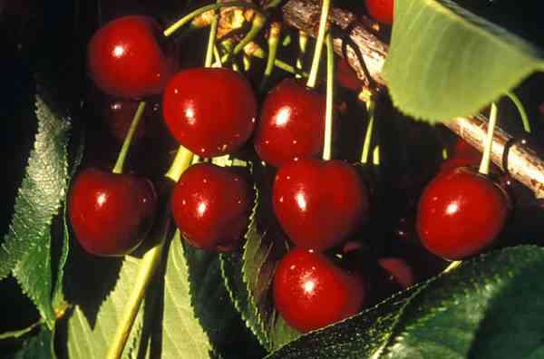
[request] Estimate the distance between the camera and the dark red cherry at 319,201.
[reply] 26.5 cm
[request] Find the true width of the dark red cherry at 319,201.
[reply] 2.2 cm
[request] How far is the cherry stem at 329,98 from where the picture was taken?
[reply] 27.3 cm
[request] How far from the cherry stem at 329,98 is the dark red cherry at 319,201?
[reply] 2.6 cm
